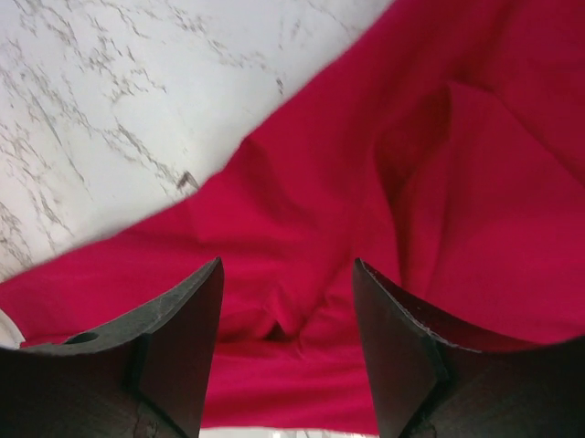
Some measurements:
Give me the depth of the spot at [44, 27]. Approximately 26.3 cm.
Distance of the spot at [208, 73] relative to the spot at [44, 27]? Approximately 15.2 cm.
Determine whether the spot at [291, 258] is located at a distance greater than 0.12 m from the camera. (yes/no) Yes.
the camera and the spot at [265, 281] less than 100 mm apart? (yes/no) No.
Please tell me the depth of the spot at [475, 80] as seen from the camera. Approximately 15.0 cm.
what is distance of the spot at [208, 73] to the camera Approximately 21.5 cm.
